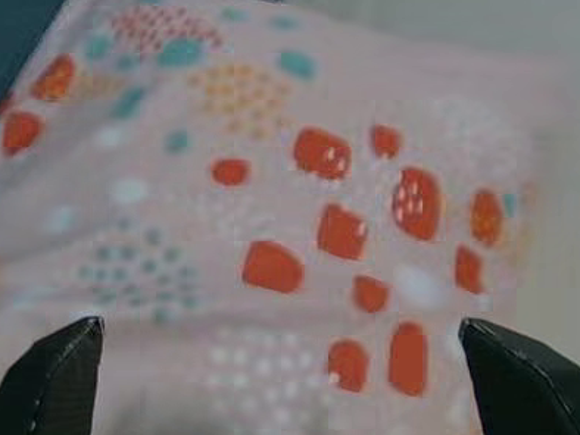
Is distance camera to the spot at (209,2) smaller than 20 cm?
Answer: Nope.
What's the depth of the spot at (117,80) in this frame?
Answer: 37.3 cm.
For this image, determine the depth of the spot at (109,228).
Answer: 30.1 cm.
